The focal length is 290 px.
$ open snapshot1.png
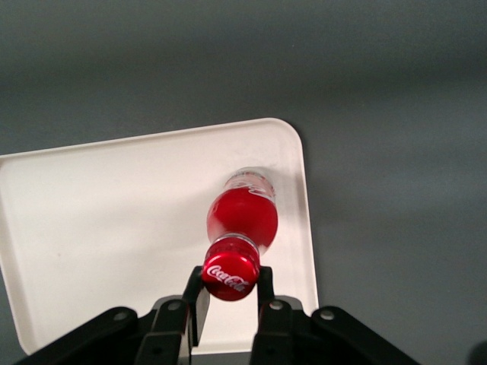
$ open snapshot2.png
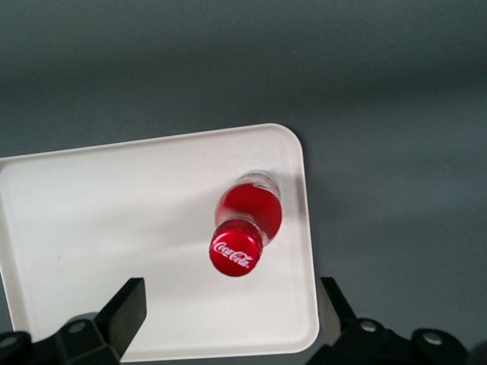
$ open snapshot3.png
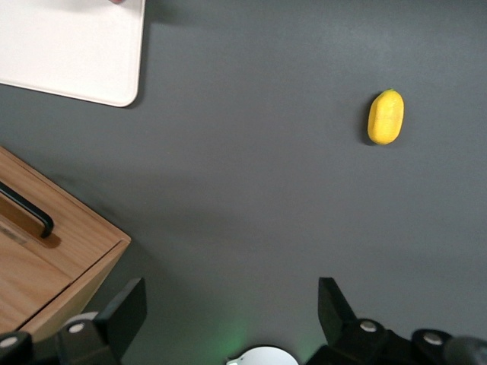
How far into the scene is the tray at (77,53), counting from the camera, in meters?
0.500 m.
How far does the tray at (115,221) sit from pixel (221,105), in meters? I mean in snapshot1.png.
0.181 m.
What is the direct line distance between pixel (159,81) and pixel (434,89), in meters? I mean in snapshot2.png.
0.291 m.
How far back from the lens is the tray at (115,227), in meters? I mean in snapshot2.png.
0.345 m.
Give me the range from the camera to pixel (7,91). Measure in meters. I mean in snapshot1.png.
0.327 m.
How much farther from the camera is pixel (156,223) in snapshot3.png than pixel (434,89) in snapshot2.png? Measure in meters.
0.280 m.
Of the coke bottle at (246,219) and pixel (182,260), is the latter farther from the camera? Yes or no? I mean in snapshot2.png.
Yes.
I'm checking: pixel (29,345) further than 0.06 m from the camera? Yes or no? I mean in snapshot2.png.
Yes.
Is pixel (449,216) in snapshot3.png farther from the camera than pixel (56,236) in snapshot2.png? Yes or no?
Yes.
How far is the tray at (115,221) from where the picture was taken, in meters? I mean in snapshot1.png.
0.342 m.
